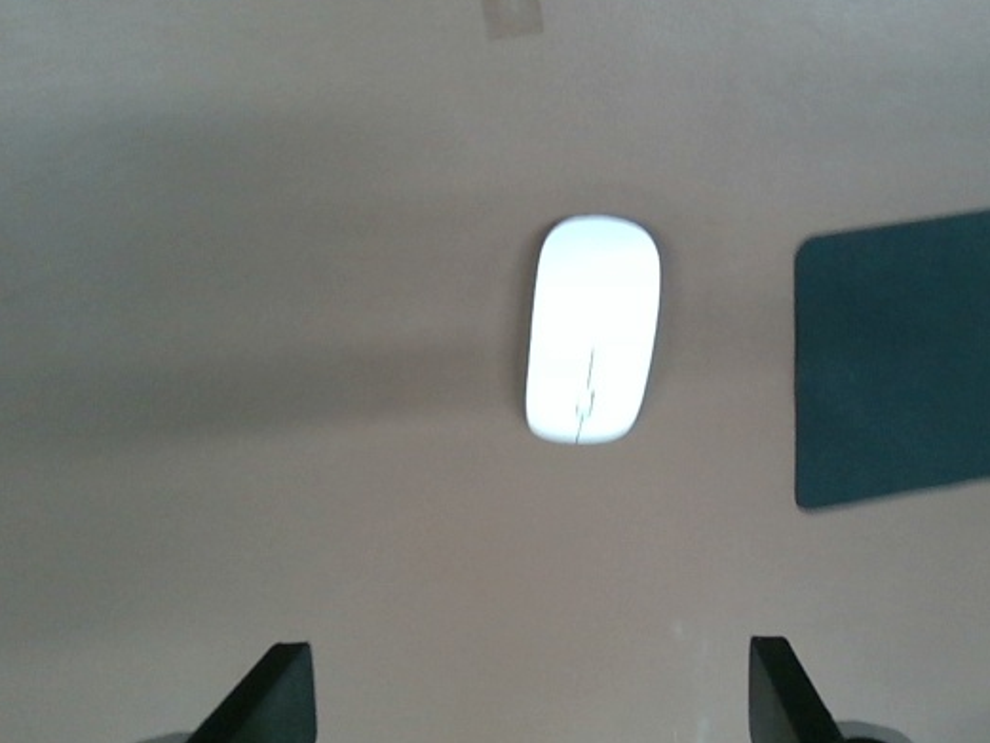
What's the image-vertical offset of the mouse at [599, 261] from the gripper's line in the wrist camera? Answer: Up by 99 mm.
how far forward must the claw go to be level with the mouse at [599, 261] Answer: Approx. 184 mm.
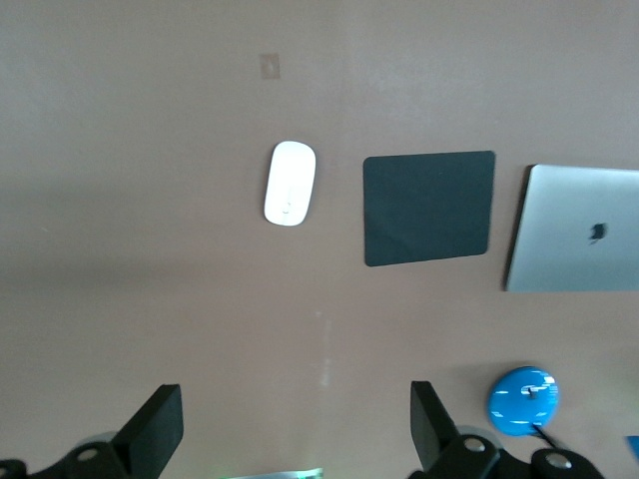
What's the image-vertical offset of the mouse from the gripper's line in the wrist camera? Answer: Up by 123 mm.
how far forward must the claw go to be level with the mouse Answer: Approx. 356 mm.
